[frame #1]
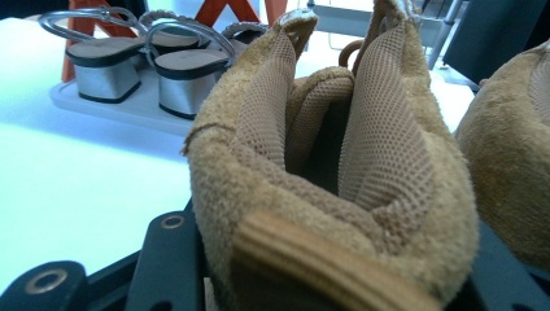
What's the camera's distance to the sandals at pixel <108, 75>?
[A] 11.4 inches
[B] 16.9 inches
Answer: A
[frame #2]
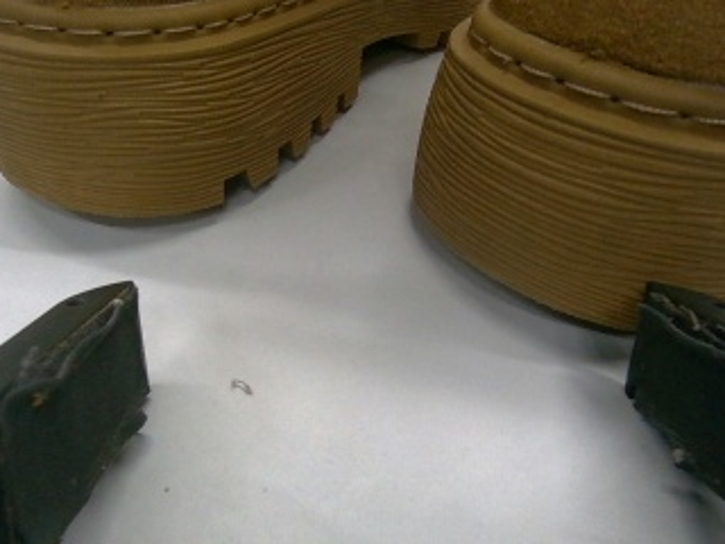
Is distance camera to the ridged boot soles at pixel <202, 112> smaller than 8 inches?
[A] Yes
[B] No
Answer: A
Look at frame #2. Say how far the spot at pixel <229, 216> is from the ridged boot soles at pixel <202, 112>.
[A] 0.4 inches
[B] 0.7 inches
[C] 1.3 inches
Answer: C
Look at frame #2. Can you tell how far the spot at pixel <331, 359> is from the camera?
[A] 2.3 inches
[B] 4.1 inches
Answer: B
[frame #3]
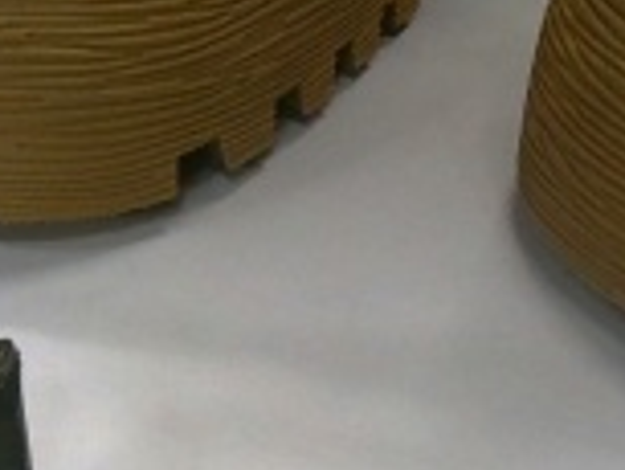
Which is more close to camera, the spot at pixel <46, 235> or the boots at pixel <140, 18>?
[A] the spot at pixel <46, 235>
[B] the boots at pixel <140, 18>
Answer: B
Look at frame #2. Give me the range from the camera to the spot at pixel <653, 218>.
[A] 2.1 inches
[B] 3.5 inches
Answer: B
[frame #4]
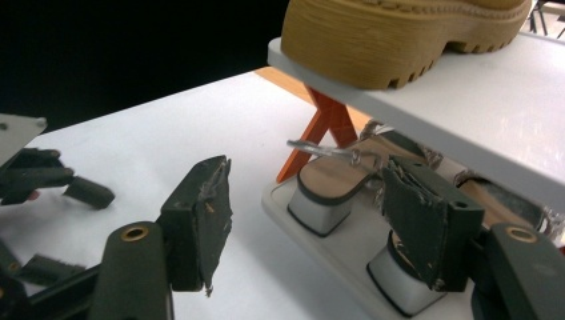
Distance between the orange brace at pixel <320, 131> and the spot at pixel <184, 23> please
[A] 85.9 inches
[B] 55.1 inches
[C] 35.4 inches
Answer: C
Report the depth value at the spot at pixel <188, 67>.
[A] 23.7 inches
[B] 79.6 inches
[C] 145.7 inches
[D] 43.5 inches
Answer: D
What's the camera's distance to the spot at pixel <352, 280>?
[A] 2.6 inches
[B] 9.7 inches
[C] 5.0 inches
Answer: B
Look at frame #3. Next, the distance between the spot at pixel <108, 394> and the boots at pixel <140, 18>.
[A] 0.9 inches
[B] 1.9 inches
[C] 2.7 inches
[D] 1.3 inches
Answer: B
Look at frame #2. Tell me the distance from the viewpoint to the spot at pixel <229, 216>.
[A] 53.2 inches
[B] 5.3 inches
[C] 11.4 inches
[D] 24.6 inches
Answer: B
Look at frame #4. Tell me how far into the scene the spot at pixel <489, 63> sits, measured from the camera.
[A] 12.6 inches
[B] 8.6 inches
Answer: B
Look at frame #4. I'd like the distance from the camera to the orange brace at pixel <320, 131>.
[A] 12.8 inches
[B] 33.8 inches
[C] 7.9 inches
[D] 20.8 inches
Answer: A
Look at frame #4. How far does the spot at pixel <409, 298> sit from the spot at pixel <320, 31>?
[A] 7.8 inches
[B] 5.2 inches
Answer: A
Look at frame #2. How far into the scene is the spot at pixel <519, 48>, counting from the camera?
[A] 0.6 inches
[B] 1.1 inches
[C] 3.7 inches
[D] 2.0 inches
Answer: C
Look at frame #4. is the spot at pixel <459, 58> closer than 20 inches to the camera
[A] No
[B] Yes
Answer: B
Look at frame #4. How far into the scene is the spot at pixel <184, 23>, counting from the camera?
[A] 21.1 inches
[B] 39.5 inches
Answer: B
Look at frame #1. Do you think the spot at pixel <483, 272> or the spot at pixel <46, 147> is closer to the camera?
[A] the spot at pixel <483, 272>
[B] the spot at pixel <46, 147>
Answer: A
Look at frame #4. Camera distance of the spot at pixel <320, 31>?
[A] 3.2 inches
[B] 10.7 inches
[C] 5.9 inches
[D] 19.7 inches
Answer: C
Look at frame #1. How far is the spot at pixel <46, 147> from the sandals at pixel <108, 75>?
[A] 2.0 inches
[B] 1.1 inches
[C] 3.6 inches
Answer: C
